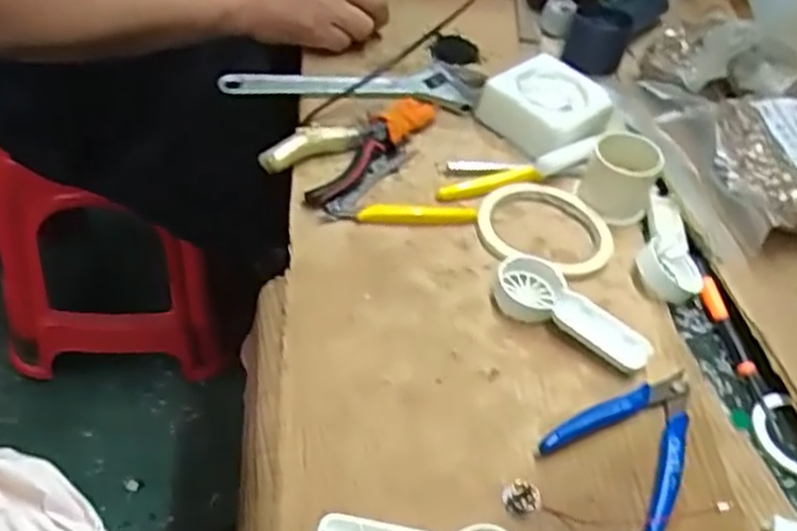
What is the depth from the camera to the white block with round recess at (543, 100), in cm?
63.0
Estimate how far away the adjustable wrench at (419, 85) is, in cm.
66.7
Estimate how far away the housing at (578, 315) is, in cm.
50.9
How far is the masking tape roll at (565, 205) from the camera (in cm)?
56.4
